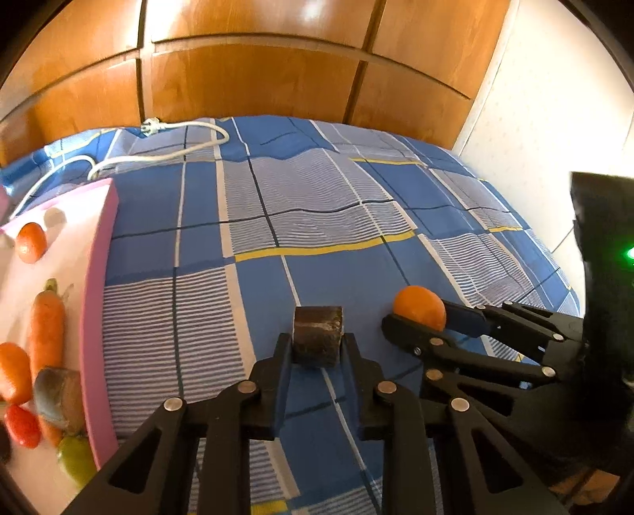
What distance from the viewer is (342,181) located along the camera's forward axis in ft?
0.809

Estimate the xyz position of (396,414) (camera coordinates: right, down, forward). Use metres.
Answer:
(0.025, 0.042, 0.062)

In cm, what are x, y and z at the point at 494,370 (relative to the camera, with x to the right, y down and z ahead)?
(7.7, 4.1, 7.8)

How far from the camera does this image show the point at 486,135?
1.508 ft

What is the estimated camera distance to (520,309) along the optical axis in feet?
0.394

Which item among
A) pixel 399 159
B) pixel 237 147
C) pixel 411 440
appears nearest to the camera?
pixel 411 440

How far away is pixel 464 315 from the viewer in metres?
0.136

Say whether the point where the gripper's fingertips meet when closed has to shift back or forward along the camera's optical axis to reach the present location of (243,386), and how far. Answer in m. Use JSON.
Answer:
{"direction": "back", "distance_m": 0.053}

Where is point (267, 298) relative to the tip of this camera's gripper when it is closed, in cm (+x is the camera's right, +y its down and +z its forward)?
(-3.0, -2.0, 2.2)

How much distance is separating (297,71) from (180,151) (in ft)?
0.883

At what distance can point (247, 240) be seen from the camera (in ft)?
0.594

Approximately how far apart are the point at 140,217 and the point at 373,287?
0.684 ft

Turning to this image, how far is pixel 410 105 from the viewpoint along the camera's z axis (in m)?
0.421

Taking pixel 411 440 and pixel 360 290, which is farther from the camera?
pixel 360 290

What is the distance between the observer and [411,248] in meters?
0.209

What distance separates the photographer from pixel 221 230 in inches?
7.20

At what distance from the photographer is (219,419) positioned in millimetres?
60

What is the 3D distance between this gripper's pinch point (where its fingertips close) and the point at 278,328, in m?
0.024

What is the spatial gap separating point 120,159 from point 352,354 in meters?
0.285

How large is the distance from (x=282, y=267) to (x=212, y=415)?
0.120 m

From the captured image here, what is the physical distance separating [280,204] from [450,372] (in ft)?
0.620

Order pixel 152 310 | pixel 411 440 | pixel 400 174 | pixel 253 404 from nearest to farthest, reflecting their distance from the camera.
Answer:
pixel 411 440 < pixel 253 404 < pixel 152 310 < pixel 400 174

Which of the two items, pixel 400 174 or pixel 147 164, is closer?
pixel 147 164

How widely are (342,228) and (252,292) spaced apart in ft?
0.326

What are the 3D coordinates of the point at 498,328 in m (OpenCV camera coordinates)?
(0.119, 0.034, 0.122)

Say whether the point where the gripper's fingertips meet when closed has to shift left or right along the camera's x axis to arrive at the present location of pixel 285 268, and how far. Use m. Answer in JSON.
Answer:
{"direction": "left", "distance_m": 0.021}

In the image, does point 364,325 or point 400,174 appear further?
point 400,174
